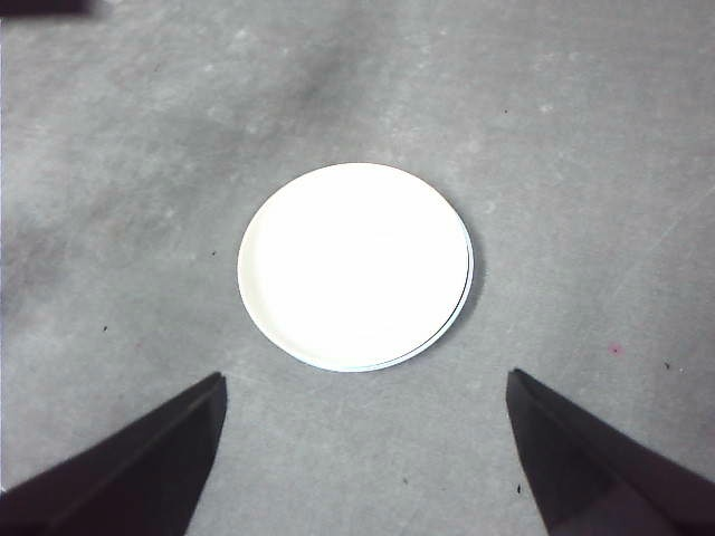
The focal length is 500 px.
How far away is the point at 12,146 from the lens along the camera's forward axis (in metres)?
0.634

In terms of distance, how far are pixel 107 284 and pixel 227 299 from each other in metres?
0.131

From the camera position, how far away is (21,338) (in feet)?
1.610

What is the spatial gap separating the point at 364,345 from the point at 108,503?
0.353 meters

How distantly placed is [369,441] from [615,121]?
39.5 cm

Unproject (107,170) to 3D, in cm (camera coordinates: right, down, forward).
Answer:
(-30.0, -11.2, 58.7)

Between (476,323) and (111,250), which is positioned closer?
(476,323)

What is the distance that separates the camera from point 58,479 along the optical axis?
7.6 centimetres

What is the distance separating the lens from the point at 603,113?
1.700ft

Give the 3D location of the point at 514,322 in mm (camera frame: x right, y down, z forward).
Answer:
(125, 47, 425)

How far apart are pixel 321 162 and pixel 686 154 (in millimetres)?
358

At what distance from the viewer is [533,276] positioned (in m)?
0.443

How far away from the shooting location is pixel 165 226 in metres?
0.530

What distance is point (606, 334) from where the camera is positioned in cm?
40.7

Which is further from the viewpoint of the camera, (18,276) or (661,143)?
(18,276)

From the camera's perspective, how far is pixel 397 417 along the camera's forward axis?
1.314 ft

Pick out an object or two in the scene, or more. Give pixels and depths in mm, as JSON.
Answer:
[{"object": "white plate", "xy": [351, 265], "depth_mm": 468}]

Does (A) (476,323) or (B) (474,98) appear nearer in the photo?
(A) (476,323)
